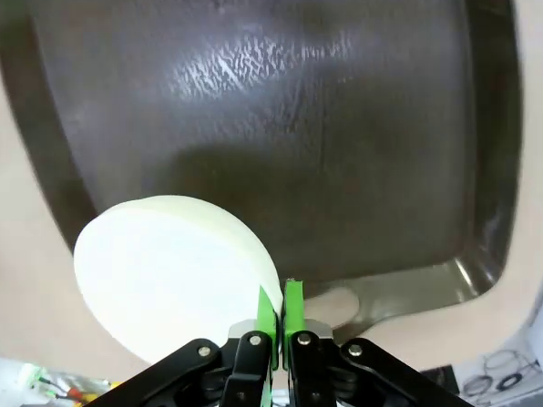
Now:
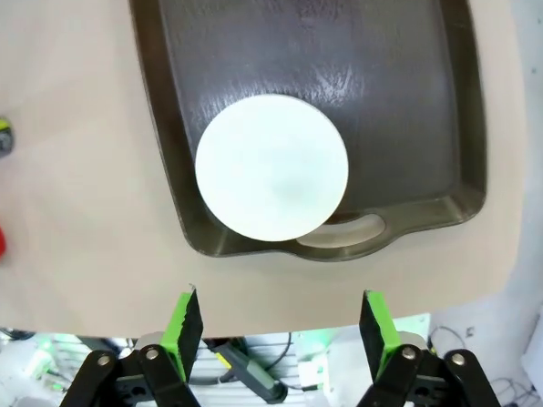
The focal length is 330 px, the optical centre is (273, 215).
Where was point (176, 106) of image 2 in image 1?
[67, 160]
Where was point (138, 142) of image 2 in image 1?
[42, 200]
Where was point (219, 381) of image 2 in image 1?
hidden
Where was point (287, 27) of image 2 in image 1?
[197, 28]
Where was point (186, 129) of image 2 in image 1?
[86, 189]
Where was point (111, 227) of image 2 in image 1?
[44, 285]
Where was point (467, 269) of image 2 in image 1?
[469, 330]
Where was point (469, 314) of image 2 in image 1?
hidden
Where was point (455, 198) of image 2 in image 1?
[462, 265]
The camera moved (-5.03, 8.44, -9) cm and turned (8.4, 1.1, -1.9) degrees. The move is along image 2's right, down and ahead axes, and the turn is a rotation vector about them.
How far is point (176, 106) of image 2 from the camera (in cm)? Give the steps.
Same point in image 1: (67, 160)
Lens distortion: too large to triangulate
Estimated depth: about 27.5 cm
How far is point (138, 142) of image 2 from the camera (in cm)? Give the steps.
Same point in image 1: (42, 200)
Lens distortion: too large to triangulate
Estimated depth: about 29.8 cm
